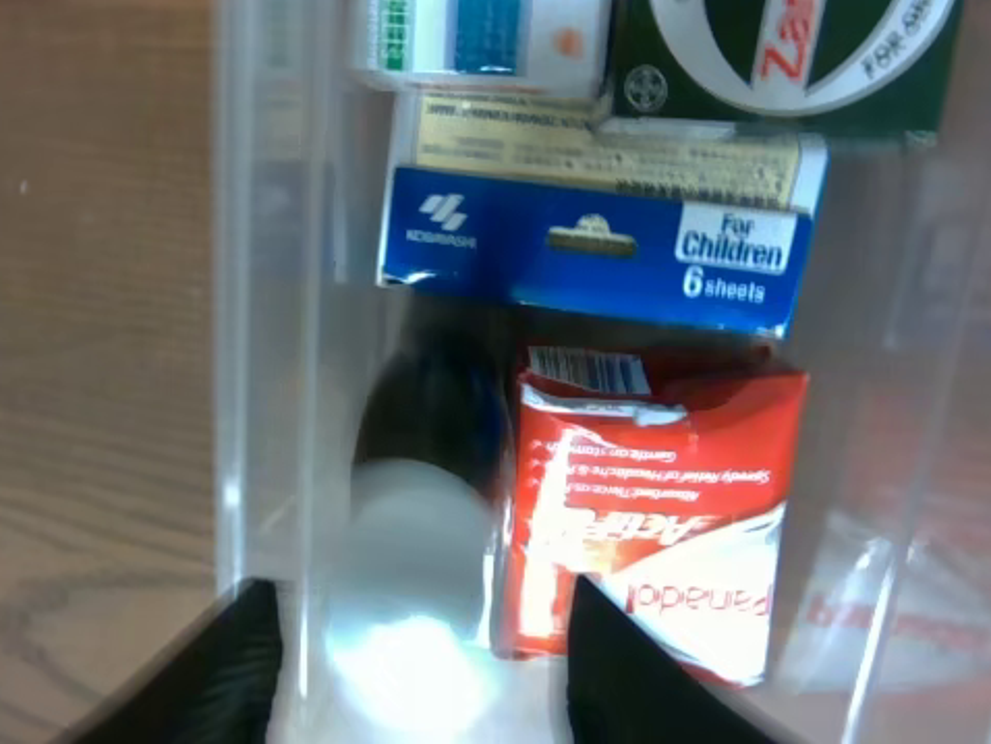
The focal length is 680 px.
From the end effector fingertips to the green Zam-Buk box @ (826, 67) it is 4.9 inches.
Right now, the container @ (919, 606) is 7.5 inches from the gripper tips.
